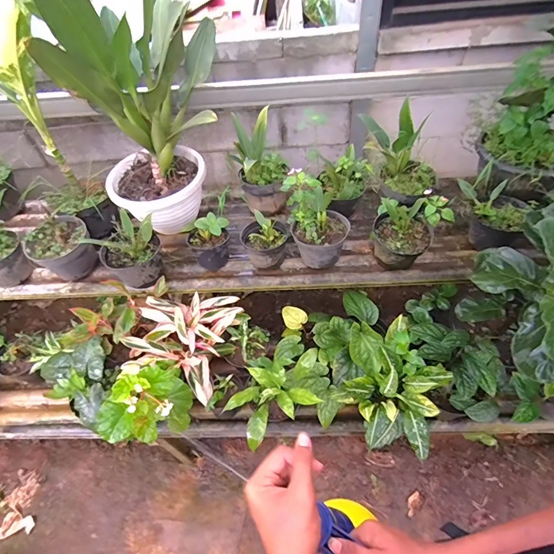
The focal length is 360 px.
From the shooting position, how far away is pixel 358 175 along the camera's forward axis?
1.232 meters

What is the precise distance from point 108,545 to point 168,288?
100.7 centimetres

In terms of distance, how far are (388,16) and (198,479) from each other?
200.8cm

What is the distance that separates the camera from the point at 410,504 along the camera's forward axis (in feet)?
4.357

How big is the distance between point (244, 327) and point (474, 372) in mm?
678

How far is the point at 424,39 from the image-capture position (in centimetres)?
153.0

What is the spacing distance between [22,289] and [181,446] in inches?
32.80

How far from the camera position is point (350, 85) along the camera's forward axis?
1250mm

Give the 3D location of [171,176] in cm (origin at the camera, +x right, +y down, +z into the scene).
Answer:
(-36.1, -34.5, 122.0)

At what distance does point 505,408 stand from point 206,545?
1136 millimetres

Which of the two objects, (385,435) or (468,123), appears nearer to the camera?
(385,435)

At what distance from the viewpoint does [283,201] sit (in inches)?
50.28

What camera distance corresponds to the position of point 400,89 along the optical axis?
4.197 ft

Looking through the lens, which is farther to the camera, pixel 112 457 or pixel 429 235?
pixel 112 457

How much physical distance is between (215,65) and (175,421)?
4.555 feet

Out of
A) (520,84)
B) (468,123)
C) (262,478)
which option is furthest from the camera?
(468,123)

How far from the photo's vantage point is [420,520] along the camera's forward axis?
129.7 centimetres

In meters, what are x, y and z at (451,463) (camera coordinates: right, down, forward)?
(0.688, 0.736, 1.404)

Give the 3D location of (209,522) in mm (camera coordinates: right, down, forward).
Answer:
(-254, 923, 1339)

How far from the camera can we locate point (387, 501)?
4.404ft

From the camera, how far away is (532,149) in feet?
3.587

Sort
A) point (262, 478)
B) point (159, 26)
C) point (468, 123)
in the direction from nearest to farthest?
point (262, 478), point (159, 26), point (468, 123)

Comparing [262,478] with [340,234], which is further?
[340,234]
